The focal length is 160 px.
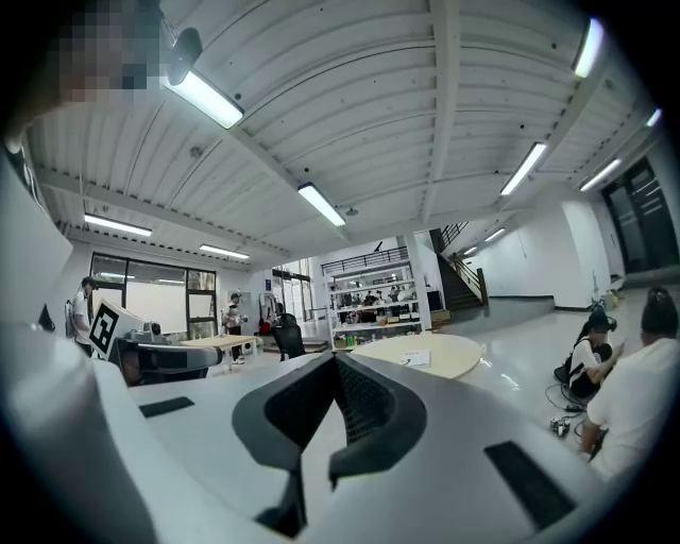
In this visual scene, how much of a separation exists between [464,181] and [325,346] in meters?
4.731

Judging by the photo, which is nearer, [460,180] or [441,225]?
[460,180]

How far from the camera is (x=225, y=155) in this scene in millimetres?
1327

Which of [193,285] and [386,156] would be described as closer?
[386,156]

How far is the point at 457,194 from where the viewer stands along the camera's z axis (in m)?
2.558

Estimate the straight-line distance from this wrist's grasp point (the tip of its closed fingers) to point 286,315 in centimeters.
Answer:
192.0

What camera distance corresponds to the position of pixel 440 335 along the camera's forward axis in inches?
51.07

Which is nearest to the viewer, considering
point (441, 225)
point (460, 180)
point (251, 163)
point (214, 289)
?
point (251, 163)

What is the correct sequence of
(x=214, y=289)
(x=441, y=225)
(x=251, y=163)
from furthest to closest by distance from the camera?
(x=214, y=289) → (x=441, y=225) → (x=251, y=163)

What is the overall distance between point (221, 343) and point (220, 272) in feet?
10.820

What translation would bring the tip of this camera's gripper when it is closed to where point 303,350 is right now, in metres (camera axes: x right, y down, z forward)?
(-0.388, 0.833, 1.688)

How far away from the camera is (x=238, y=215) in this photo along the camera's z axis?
2.509m

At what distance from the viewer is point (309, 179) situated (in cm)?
202.0

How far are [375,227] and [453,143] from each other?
101.60 inches

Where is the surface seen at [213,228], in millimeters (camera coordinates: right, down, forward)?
(-2397, -916, 2597)

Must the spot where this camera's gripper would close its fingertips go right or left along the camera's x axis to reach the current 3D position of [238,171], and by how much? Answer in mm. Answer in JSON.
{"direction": "left", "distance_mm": 1219}

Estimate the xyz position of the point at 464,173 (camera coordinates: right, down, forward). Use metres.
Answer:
(2.105, -1.681, 1.942)

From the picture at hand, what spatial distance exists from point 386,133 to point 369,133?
0.640 ft

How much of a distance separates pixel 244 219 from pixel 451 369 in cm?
345.5

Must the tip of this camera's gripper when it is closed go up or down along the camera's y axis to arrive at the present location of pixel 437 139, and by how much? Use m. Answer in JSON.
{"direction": "up", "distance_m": 1.620}

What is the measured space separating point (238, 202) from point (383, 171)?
2247mm

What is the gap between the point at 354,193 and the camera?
2.483 m

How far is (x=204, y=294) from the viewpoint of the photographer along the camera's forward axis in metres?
4.045

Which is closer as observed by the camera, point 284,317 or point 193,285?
point 284,317

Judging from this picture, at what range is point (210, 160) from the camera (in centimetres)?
131.9

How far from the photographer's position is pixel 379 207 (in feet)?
9.774

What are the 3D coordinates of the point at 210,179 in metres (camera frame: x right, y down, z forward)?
(-1.632, -1.263, 1.574)
